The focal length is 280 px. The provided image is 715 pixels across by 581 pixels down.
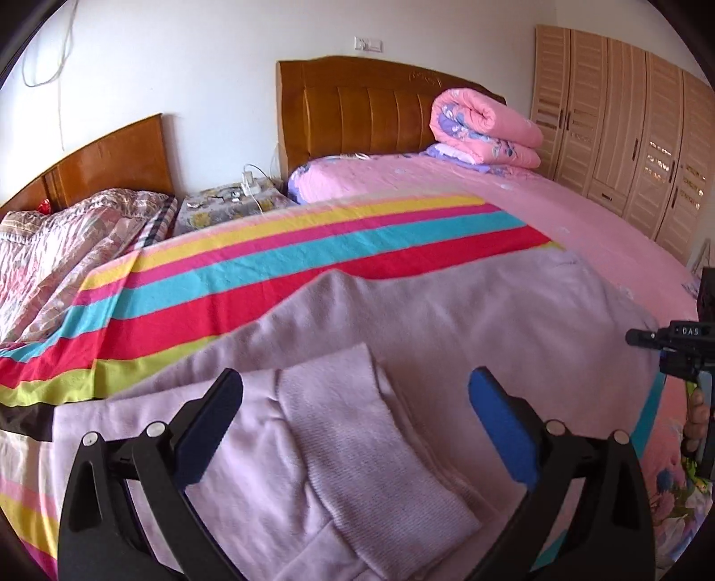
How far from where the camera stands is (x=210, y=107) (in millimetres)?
1026

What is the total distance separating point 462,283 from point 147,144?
59.54 inches

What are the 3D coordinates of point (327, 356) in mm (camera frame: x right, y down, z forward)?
(-18, 38, 166)

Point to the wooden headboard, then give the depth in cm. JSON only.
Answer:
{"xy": [358, 107], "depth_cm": 123.4}

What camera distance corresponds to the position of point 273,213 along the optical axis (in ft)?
1.45

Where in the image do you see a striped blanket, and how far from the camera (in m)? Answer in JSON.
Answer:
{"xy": [313, 264], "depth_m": 0.322}

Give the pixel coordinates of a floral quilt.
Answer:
(67, 242)

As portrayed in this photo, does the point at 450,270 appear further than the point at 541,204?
No

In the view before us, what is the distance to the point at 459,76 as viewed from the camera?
4.776ft

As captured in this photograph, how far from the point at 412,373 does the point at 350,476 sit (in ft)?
0.32

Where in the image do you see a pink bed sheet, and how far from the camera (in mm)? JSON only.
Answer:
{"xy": [559, 210], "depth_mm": 881}

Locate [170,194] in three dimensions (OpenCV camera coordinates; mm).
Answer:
(-981, -522, 1148)

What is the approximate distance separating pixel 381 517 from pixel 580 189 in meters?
2.89

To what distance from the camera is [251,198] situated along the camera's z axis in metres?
1.10

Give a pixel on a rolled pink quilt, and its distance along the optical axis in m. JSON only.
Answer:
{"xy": [483, 130], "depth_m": 1.119}

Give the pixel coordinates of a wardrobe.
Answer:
[626,134]

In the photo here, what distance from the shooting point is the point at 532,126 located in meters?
1.17

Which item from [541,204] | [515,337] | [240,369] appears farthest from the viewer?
[541,204]

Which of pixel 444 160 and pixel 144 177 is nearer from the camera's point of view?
pixel 144 177

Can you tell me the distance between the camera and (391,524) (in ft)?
0.33

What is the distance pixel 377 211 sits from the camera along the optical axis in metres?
0.45

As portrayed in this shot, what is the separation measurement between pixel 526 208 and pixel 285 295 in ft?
3.07

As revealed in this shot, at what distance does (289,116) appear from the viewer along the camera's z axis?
1.16m
